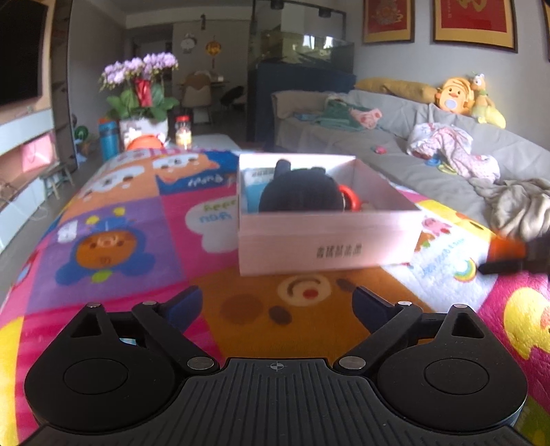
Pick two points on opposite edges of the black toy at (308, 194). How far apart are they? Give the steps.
Actual span ≈ 4.2 cm
Edges: (308, 168), (309, 212)
Span in the image = √((309 − 308)² + (212 − 168)²) = 44 px
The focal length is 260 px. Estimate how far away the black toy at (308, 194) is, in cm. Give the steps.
Depth = focal length × actual span ÷ span in the image = 260 × 4.2 ÷ 44 = 24.8 cm
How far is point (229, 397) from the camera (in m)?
0.045
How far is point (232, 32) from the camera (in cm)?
405.9
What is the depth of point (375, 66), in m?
1.838
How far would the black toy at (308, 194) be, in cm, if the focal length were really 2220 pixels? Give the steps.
Depth = focal length × actual span ÷ span in the image = 2220 × 4.2 ÷ 44 = 211.9 cm
